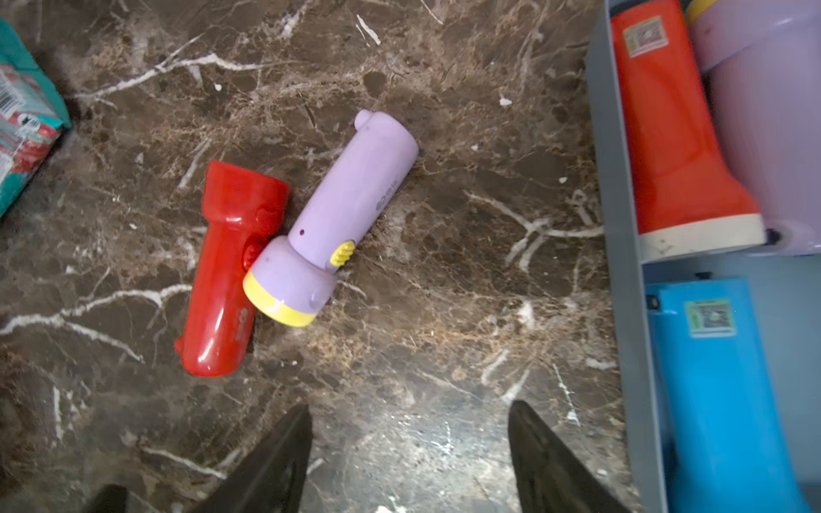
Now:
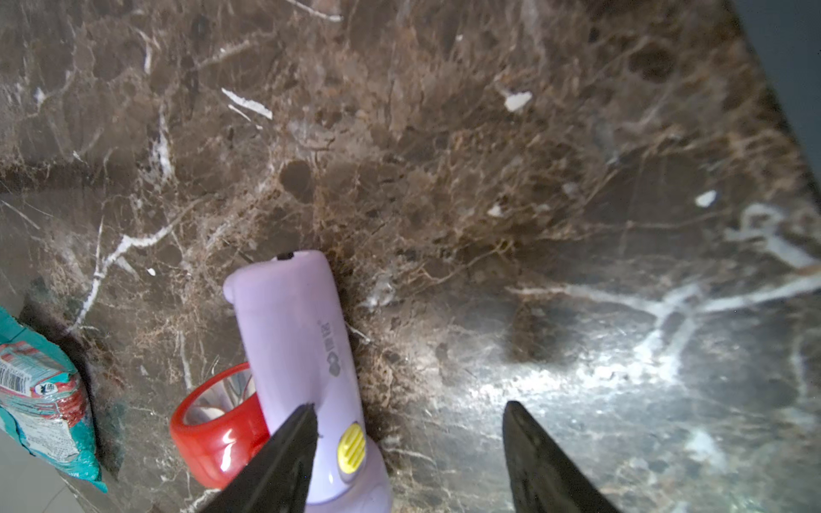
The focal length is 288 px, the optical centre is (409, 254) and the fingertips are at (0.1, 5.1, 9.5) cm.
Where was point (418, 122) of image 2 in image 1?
[457, 88]
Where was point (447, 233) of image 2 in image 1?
[446, 149]
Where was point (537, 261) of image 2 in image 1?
[484, 181]
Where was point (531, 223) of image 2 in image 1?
[489, 160]
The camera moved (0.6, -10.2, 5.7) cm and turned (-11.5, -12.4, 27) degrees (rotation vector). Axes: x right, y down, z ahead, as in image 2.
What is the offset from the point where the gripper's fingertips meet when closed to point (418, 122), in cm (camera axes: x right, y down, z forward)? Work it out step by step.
Same point in image 1: (457, 88)
Lens distortion: small
Without the rotation = (457, 88) rotated by (11.5, 12.4, -27) degrees = (421, -27)
Shift in y = -27 − 122 = -149 px
Pixels from centre = -27 − 254 = -281 px
Depth = (focal length × move down − pixels from centre × move ahead) / shift = (288 × (-10.2) − (-281) × 5.7) / (-149) = (-2937.6 − (-1601.7)) / (-149) = -1335.9 / (-149) = 9.0 cm
Right of the camera ≈ 0.3 cm
Down from the camera ≈ -3.9 cm
From the fingertips = (right, down, depth) − fingertips = (0.3, -3.9, 9.0) − (0.1, 5.1, 9.5) = (0.2, -9.0, -0.5) cm
Between the fingers? no
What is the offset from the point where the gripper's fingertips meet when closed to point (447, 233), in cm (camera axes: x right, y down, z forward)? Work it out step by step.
Same point in image 1: (446, 149)
Lens distortion: small
Without the rotation = (446, 149) rotated by (11.5, 12.4, -27) degrees = (442, 52)
Shift in y = 52 − 233 = -181 px
Pixels from centre = 52 − 254 = -202 px
Depth = (focal length × move down − pixels from centre × move ahead) / shift = (288 × (-10.2) − (-202) × 5.7) / (-181) = (-2937.6 − (-1151.4)) / (-181) = -1786.2 / (-181) = 9.9 cm
Right of the camera = (x − centre x) × depth / focal length = (447 − 409) × 9.9 / 288 = 1.3 cm
Down from the camera = (y − centre y) × depth / focal length = (233 − 254) × 9.9 / 288 = -0.7 cm
From the fingertips = (right, down, depth) − fingertips = (1.3, -0.7, 9.9) − (0.1, 5.1, 9.5) = (1.2, -5.8, 0.4) cm
Between the fingers? no
